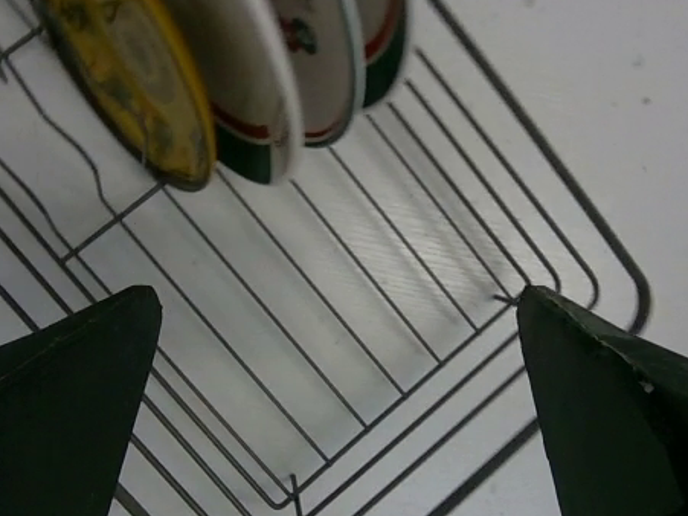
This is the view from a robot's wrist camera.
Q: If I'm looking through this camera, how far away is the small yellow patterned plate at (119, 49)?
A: Approx. 28.3 centimetres.
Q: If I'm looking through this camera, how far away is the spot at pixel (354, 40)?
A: Approx. 21.2 centimetres.
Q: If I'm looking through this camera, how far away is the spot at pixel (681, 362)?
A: Approx. 9.1 centimetres.
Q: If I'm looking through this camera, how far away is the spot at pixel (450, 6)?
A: Approx. 37.7 centimetres.
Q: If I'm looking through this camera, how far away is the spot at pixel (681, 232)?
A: Approx. 40.8 centimetres.
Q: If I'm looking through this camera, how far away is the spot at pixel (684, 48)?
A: Approx. 40.2 centimetres.
